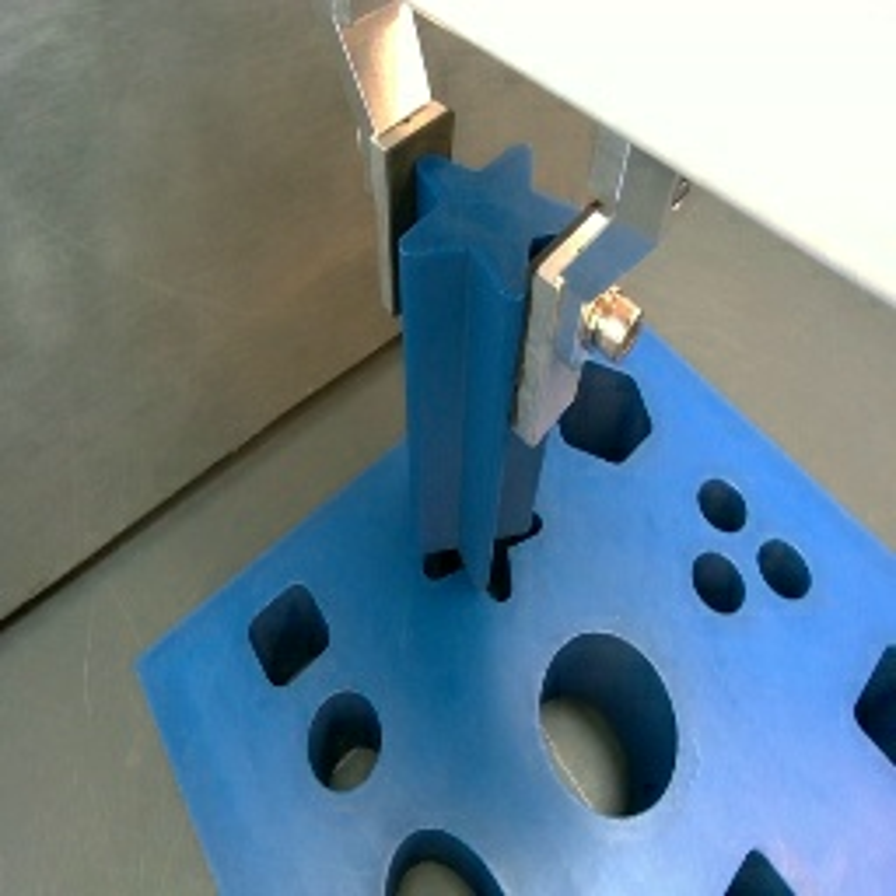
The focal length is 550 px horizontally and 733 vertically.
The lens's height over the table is 222 mm.
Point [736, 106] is 190 mm above the table.
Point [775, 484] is 51 mm above the table.
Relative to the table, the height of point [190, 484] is 0 mm.
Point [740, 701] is 50 mm above the table.
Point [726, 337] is 0 mm above the table.
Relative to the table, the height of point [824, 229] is 185 mm.
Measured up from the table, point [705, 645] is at 50 mm.
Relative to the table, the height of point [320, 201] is 60 mm.
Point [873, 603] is 50 mm above the table.
